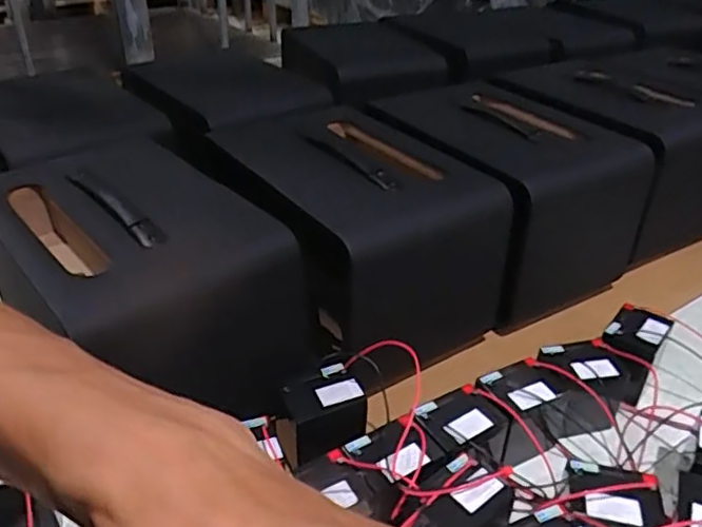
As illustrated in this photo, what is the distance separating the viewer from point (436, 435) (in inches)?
27.02

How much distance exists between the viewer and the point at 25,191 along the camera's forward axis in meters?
0.815

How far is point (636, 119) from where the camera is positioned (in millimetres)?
1060

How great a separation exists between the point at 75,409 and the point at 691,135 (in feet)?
3.503

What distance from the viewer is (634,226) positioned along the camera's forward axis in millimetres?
972

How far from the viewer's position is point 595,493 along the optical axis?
611mm

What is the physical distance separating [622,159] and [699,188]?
0.314 meters

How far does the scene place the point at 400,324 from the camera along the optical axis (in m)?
0.828

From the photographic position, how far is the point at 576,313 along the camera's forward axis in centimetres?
101.9

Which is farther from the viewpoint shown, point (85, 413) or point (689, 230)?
point (689, 230)

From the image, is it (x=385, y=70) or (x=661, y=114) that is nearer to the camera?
(x=661, y=114)

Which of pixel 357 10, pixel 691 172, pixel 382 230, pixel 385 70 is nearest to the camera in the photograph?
pixel 382 230

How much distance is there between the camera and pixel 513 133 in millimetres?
1113

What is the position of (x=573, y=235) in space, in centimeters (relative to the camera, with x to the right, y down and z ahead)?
(32.5, -4.1, 91.4)

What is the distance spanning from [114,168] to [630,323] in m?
0.720

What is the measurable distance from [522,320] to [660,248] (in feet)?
1.152

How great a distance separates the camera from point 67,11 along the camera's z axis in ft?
7.343

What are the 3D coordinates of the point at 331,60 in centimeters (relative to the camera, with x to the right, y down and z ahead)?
(-4.1, -42.3, 130.9)

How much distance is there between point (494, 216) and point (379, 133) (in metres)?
0.325

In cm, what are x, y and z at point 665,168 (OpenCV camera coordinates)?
(50.5, -15.3, 100.8)

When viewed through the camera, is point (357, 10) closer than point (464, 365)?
No

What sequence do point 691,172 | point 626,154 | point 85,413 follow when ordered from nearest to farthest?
point 85,413 → point 626,154 → point 691,172

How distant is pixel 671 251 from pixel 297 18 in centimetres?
162.5
